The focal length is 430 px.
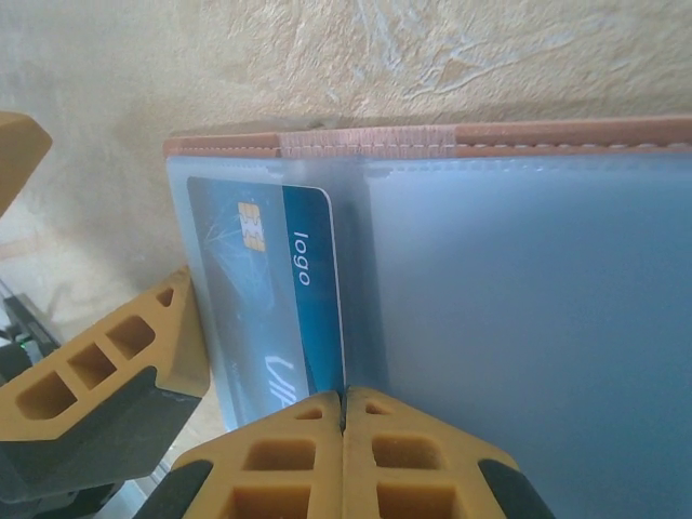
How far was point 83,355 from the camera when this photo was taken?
0.110 m

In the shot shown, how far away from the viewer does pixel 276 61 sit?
0.095 meters

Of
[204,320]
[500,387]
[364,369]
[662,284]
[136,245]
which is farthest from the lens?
[136,245]

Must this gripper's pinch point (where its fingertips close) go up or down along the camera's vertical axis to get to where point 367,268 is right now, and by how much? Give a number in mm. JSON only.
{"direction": "up", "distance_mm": 31}

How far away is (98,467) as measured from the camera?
0.352 ft

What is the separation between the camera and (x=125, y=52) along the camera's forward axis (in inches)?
5.38

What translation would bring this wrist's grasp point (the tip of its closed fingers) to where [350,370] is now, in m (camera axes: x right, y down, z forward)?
(0.001, -0.007, 0.008)

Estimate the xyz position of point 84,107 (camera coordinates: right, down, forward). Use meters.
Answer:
(-0.105, -0.061, 0.171)

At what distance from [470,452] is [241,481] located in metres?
0.035

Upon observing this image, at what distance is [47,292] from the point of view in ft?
1.083

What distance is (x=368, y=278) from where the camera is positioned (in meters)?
0.089

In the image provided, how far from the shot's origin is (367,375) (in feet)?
0.327

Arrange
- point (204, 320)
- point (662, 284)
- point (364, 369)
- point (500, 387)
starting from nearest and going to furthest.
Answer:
point (662, 284) < point (500, 387) < point (364, 369) < point (204, 320)

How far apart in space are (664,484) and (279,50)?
107mm

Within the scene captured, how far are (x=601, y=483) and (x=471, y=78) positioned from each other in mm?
72

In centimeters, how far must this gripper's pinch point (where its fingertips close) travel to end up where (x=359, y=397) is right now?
1.0

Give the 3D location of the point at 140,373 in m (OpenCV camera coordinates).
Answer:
(-0.053, 0.030, 0.109)

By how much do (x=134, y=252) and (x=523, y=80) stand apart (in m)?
0.171

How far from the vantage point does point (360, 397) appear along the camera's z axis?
0.085 m

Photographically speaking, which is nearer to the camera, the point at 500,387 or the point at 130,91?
the point at 500,387

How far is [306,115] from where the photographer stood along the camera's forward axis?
0.094m

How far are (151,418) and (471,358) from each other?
0.089 meters

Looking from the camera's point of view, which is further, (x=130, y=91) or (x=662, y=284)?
(x=130, y=91)

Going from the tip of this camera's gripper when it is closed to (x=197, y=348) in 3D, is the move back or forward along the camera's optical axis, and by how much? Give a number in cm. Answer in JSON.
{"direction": "forward", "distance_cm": 3.4}

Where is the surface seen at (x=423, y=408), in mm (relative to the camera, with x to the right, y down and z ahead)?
(17, 33, 93)

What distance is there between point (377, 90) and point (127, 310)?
0.299 ft

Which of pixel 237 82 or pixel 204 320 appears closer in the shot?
pixel 237 82
